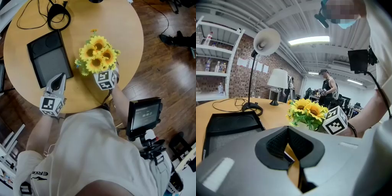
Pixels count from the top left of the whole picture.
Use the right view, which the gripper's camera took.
Which lies at a shorter distance from the camera: point (286, 63) or point (270, 56)?
=> Point (270, 56), by the look of it.
Judging by depth only, is point (255, 54) nearer to the viewer than point (234, 101)? (yes/no)
=> yes
what is distance between point (270, 56) and point (234, 101)
=> My estimate is 2.27 m.
Looking at this photo, would you say point (270, 118) is nearer to the camera than point (293, 67)? (yes/no)
=> yes
Tell me the distance from the viewpoint to point (269, 59).
=> Roughly 1.89 m.
Kindly provide the distance between point (270, 118) and point (269, 59).
=> Around 2.41 m.
